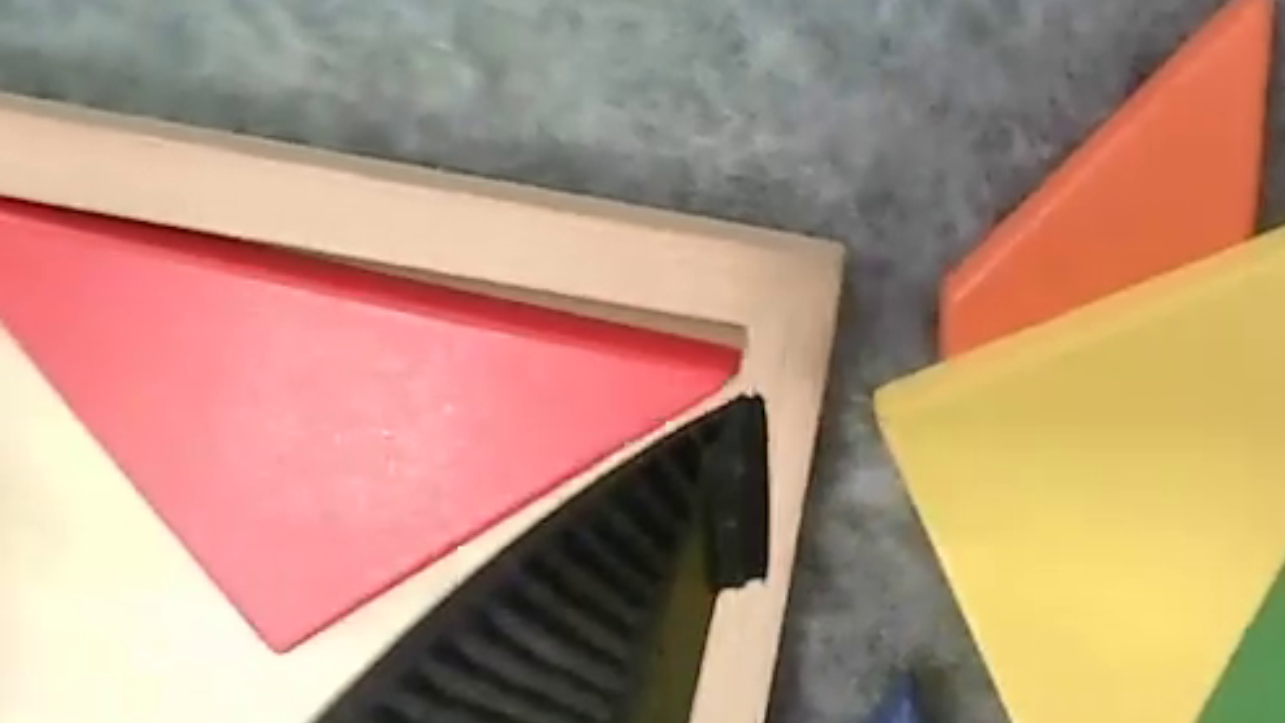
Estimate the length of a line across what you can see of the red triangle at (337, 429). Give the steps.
True span ~ 4.8 cm
Edges: (291, 644), (371, 275)
Span in the image = sqrt((371 - 291)**2 + (644 - 275)**2) = 378 px
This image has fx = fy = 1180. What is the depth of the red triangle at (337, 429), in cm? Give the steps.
Distance from the camera = focal length * true span / span in the image = 1180 * 4.8 / 378 = 15.0 cm
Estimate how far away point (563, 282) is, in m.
0.137
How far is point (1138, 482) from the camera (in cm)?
12.2
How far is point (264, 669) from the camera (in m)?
0.160
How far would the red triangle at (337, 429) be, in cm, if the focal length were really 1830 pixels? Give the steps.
Distance from the camera = focal length * true span / span in the image = 1830 * 4.8 / 378 = 23.2 cm
